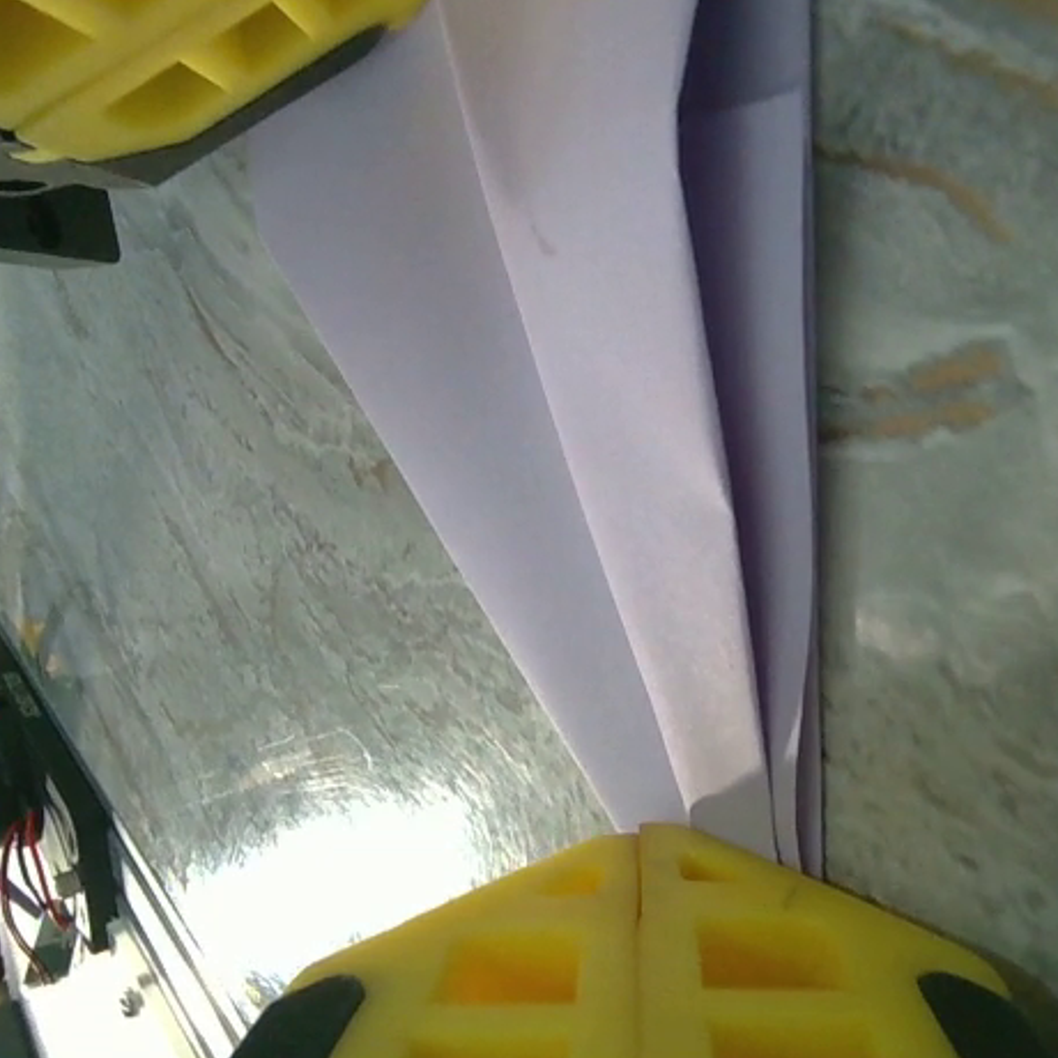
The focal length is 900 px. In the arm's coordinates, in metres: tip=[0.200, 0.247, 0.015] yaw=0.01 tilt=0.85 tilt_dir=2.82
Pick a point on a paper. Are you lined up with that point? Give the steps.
Paper: at (472, 201)
Where the gripper would land if lowered vertically: (666, 863)
Error right in the picture ≈ -0.021 m
Error up in the picture ≈ 0.070 m
Picture right, in the arm's axes = (cos(yaw), sin(yaw)) = (cos(0.01), sin(0.01)) = (1.000, 0.010)
Picture up, in the arm's axes = (-sin(yaw), cos(yaw)) = (-0.010, 1.000)
Move = error right * picture right + error up * picture up = -0.021 * (1.000, 0.010) + 0.070 * (-0.010, 1.000) = (-0.022, 0.070) m
New position = tip + move = (0.200, 0.247) + (-0.022, 0.070) = (0.178, 0.317) m
Length of the move = sqrt((-0.022)^2 + 0.070^2) = 0.073 m
Lined up (within 0.02 m)? 0.073 >= 0.02, so no
